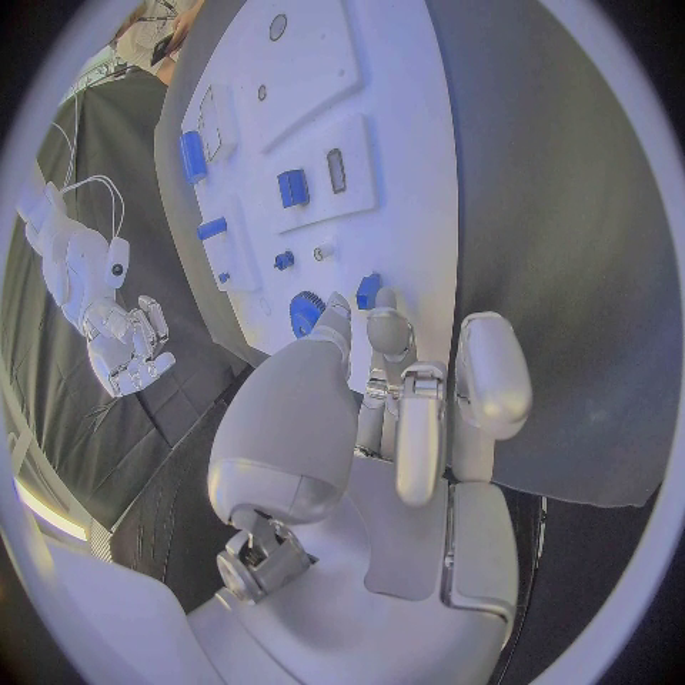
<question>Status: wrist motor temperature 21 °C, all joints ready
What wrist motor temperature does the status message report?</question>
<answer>The wrist motor temperature is reported as 21 °C.</answer>
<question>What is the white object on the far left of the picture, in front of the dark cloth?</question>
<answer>A robot arm and hand</answer>
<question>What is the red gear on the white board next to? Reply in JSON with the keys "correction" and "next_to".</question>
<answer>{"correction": "the gear is blue, not red", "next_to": "a robot fingertip"}</answer>
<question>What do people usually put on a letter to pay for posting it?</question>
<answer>A postage stamp</answer>
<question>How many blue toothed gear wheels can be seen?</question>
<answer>One</answer>
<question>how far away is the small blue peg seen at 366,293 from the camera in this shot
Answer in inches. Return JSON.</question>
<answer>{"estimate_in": 5.4}</answer>
